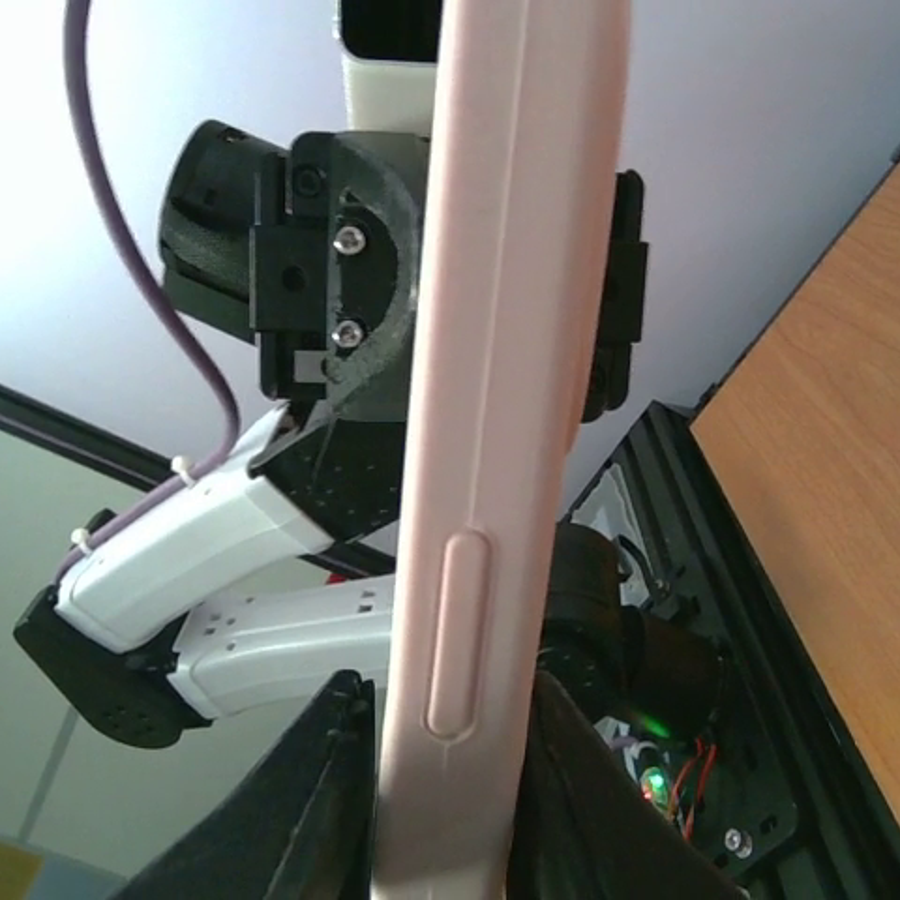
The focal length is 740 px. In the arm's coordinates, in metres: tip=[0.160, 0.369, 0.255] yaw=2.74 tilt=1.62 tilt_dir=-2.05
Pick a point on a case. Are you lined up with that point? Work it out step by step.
Case: at (510, 374)
Where the gripper would land if lowered vertically: right of the image
Error right in the image ≈ 0.045 m (measured in the arm's xy plane; from this camera angle, the point appears left of the landing spot)
Error up in the image ≈ -0.014 m
Image right, in the arm's axes = (cos(yaw), sin(yaw)) = (cos(2.74), sin(2.74)) = (-0.920, 0.391)
Image up, in the arm's axes = (-sin(yaw), cos(yaw)) = (-0.391, -0.920)
Move = error right * image right + error up * image up = 0.045 * (-0.920, 0.391) + (-0.014) * (-0.391, -0.920) = (-0.036, 0.030) m
Target = tip + move = (0.160, 0.369) + (-0.036, 0.030) = (0.124, 0.399) m
Distance to move = sqrt((-0.036)^2 + 0.030^2) = 0.047 m
Lined up (within 0.02 m)? 0.047 >= 0.02, so no
